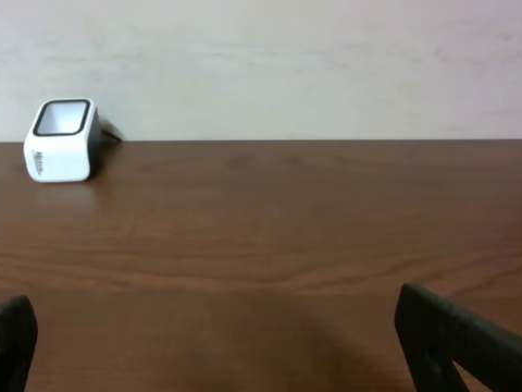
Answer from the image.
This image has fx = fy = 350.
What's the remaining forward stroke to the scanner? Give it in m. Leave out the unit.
0.388
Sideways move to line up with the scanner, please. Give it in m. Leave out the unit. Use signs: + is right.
-0.198
